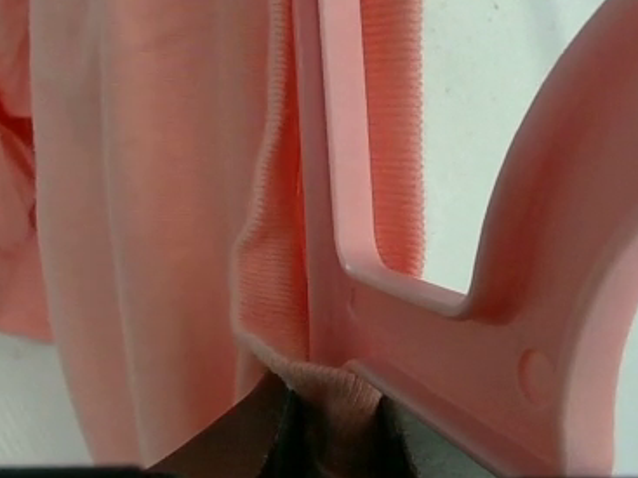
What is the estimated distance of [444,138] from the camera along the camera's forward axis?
0.49 m

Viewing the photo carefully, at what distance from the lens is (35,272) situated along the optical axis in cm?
35.1

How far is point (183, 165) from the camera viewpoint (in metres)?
0.15

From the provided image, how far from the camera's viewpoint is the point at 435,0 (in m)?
0.47

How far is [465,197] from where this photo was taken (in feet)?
1.65

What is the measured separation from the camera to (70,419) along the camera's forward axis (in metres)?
0.40

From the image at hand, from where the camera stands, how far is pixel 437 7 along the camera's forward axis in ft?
1.55

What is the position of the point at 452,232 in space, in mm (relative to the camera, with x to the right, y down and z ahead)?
(99, -5, 501)

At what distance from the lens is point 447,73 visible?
483mm

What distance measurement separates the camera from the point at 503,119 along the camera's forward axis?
510 millimetres
